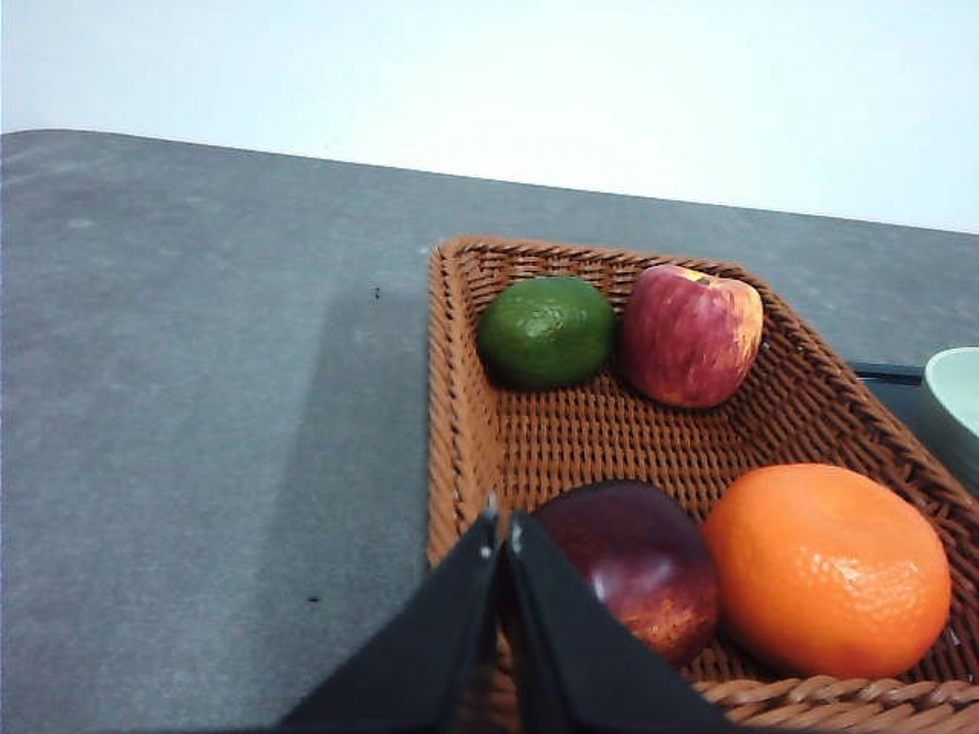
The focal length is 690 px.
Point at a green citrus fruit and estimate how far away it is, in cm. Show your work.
Location: (545, 335)
Endpoints: (478, 332), (614, 332)
Apparent span = 614 − 478 = 136 px
True span ≈ 7.1 cm
Depth = focal length × true span / apparent span = 690 × 7.1 / 136 = 36.0 cm
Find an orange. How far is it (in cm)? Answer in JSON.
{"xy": [831, 566], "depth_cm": 21.0}
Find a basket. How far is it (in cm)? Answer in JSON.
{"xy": [517, 444], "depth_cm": 32.8}
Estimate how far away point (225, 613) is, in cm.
24.3
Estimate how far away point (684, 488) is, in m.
0.320
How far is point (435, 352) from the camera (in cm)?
29.1
